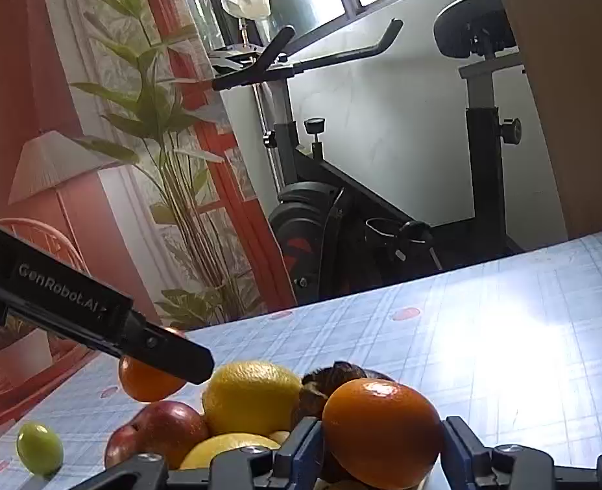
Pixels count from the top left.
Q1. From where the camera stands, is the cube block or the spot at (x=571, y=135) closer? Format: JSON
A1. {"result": null}

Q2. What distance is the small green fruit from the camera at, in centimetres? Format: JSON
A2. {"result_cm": 35.7}

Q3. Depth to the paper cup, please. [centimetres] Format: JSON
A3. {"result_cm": null}

